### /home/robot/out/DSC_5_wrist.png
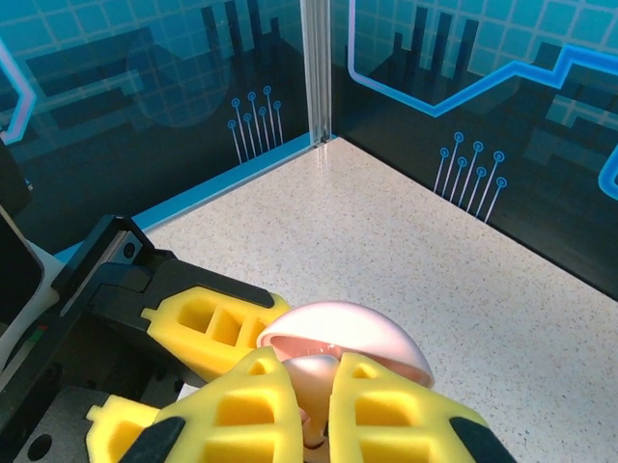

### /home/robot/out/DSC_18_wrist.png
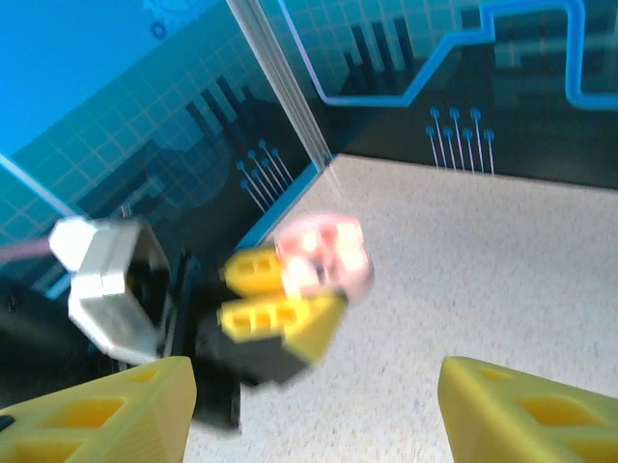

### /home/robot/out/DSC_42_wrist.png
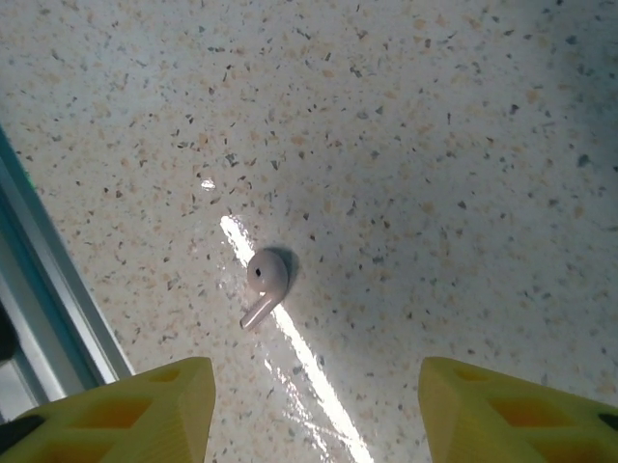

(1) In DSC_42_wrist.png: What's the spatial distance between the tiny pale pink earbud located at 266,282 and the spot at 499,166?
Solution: The distance from the tiny pale pink earbud located at 266,282 to the spot at 499,166 is 9.1 cm.
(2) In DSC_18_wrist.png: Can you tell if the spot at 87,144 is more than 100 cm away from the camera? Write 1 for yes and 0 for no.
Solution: 0
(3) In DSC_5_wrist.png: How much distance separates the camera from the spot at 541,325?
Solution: The depth at the spot at 541,325 is 51.4 cm.
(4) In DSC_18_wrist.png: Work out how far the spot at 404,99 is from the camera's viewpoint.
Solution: As far as I can tell, the spot at 404,99 is 69.3 cm from the camera.
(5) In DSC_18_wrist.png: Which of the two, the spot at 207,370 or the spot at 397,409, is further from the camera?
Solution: Of the spot at 207,370 and the spot at 397,409, the one sitting further away is the spot at 397,409.
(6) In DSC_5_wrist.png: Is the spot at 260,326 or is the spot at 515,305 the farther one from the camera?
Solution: For the spot at 260,326 versus the spot at 515,305, the deeper object is the spot at 515,305.
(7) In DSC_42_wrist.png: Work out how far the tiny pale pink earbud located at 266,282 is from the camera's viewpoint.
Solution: The distance between the lens and the tiny pale pink earbud located at 266,282 is 14.1 cm.
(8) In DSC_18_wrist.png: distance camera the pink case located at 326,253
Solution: Along the camera's viewing axis, the pink case located at 326,253 is 20.2 cm out.
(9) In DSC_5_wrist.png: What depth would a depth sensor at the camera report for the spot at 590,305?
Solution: The spot at 590,305 is at a depth of 53.1 cm.
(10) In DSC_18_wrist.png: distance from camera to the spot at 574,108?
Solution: As far as I can tell, the spot at 574,108 is 51.4 cm from the camera.
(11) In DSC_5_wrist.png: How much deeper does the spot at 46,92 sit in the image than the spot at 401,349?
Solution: The offset in depth of the spot at 46,92 relative to the spot at 401,349 is 44.0 cm.
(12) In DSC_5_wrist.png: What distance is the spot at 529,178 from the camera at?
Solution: Relative to the camera, the spot at 529,178 sits at a depth of 55.5 cm.
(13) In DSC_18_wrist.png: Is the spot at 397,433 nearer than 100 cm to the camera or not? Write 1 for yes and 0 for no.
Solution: 1
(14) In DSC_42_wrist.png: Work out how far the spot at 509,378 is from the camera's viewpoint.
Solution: The depth at the spot at 509,378 is 7.6 cm.
